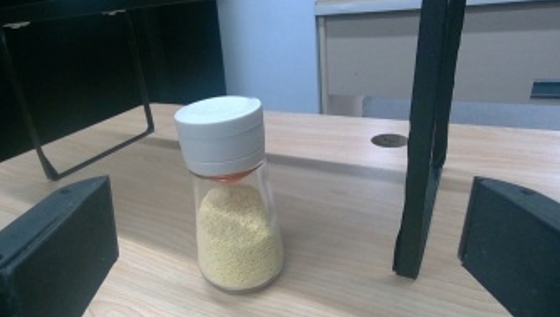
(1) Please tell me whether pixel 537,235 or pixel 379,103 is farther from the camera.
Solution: pixel 379,103
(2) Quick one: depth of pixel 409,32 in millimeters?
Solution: 1699 mm
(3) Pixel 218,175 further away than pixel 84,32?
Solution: nope
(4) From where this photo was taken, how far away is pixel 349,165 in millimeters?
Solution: 556 mm
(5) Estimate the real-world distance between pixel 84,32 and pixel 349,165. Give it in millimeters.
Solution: 1192 mm
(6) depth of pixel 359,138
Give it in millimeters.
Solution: 656 mm
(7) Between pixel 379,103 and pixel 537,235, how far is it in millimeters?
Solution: 2331 mm
